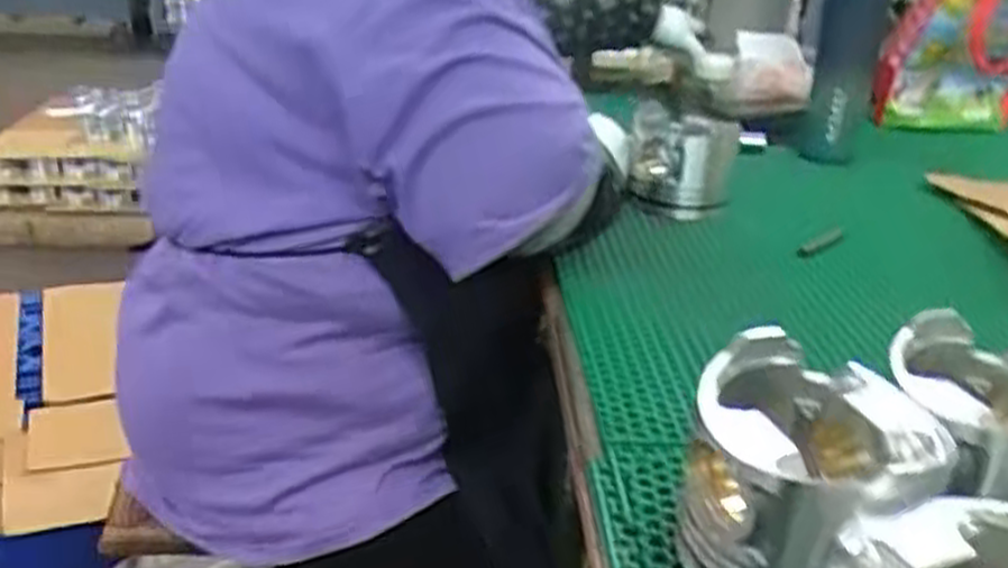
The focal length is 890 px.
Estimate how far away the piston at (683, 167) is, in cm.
97.6
